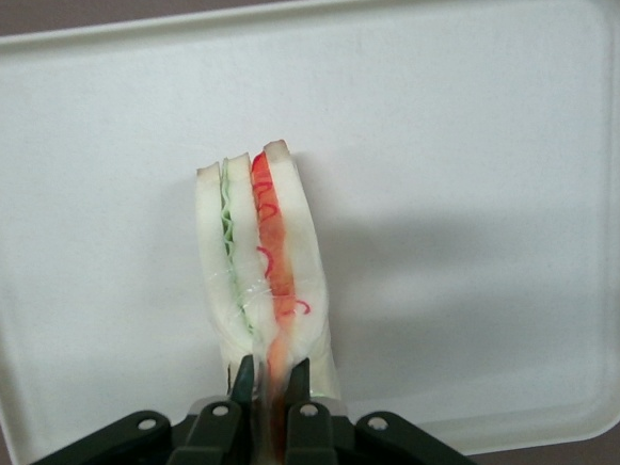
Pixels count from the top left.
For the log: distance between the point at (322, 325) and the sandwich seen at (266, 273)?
roughly 0.029 m
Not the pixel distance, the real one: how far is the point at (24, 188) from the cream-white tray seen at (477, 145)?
roughly 0.250 m
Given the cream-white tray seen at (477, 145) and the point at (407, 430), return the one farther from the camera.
the cream-white tray seen at (477, 145)
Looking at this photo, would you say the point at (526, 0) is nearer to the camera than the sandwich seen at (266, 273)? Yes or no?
no
